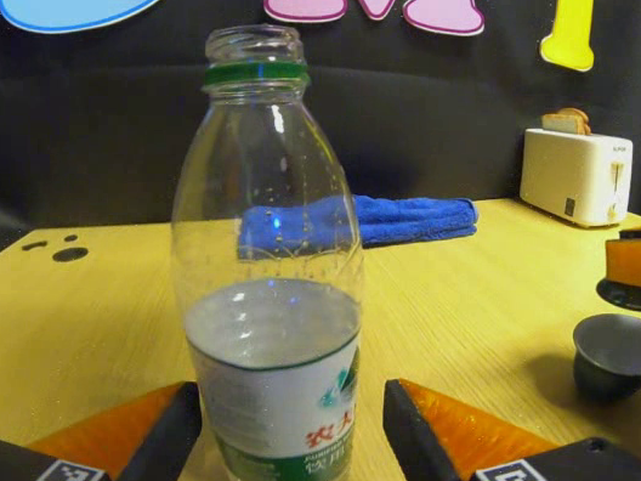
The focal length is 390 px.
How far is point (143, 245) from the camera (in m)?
0.49
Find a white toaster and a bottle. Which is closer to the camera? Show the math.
White toaster: at (577, 168), depth ≈ 49.2 cm
Bottle: at (264, 225), depth ≈ 9.9 cm
Compare the depths: 9.9 < 49.2
Closer: bottle
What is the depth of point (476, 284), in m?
0.36
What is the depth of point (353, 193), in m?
0.59
